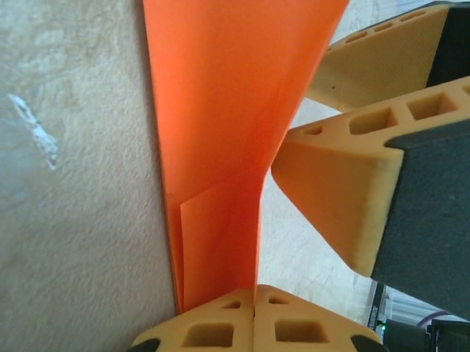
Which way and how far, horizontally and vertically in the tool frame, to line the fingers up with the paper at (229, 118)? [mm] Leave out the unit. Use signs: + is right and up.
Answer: (-6, 53)
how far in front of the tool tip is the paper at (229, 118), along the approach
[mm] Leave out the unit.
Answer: 10
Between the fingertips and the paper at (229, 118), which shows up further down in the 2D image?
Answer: the fingertips
